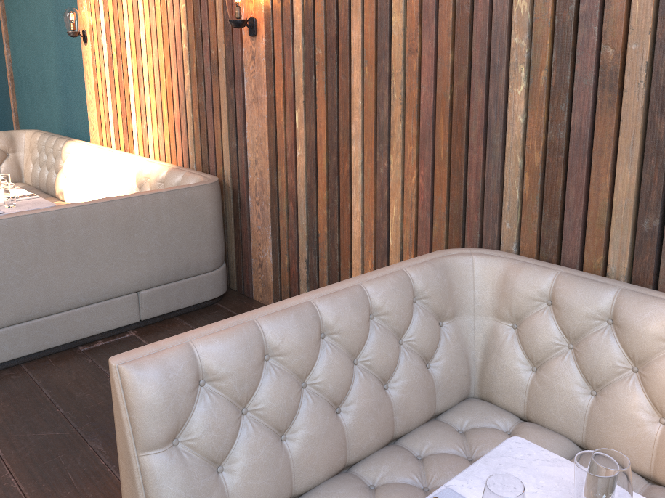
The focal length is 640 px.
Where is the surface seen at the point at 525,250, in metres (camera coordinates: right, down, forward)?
(0.83, 0.00, 2.78)

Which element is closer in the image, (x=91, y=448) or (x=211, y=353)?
(x=211, y=353)

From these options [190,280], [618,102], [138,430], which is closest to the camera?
[138,430]

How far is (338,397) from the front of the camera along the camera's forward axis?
2.26 m

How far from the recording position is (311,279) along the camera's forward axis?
3974 millimetres

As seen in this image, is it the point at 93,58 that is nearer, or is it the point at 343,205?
the point at 343,205

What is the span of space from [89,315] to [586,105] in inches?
116

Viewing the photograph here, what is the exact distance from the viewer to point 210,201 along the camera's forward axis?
4.23 m

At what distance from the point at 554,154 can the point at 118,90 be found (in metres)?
4.16

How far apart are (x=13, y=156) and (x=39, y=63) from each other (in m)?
1.10

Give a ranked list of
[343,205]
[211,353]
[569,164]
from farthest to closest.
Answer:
[343,205], [569,164], [211,353]

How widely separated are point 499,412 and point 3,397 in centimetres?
245

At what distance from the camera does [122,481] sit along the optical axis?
198 centimetres

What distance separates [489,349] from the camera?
2.67m

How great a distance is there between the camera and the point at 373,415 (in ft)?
7.67

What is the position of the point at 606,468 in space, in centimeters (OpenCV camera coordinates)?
(53, 42, 129)

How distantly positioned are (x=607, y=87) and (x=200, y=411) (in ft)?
5.97

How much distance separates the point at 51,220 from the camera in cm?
356

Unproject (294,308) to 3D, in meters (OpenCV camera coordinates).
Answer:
(-0.13, 0.20, 2.21)

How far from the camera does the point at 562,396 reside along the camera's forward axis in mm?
2430

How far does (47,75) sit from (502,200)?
5.94 meters

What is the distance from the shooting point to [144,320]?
13.5 ft
